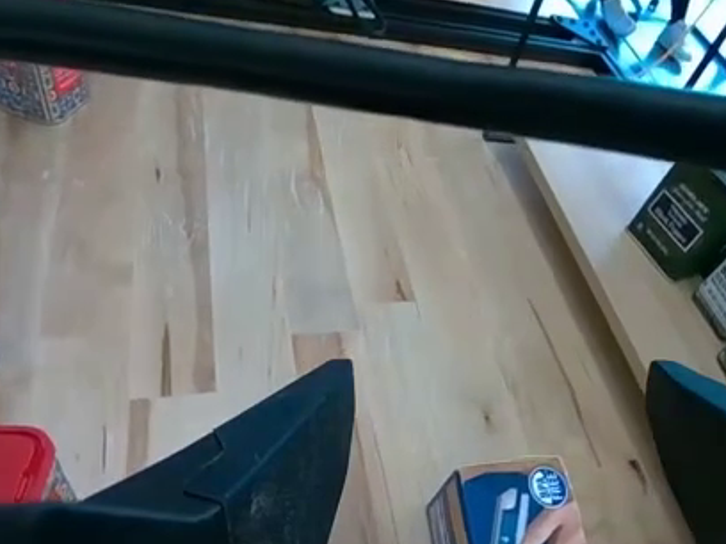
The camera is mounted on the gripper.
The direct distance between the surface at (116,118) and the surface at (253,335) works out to 22cm.
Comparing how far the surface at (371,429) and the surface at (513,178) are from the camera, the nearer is the surface at (371,429).
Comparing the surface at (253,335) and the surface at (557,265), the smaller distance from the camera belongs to the surface at (253,335).
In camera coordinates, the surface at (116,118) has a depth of 46cm.
